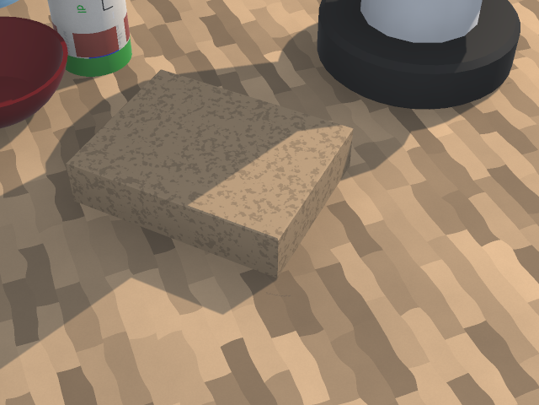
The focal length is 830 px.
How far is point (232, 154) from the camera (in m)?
0.470
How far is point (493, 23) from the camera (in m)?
0.561
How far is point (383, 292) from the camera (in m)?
0.438
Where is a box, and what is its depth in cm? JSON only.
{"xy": [213, 170], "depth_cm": 46.0}
